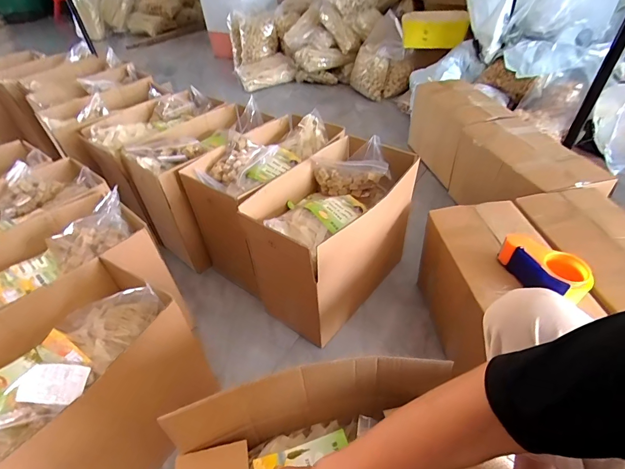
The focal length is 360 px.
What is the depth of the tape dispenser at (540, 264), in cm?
68.3
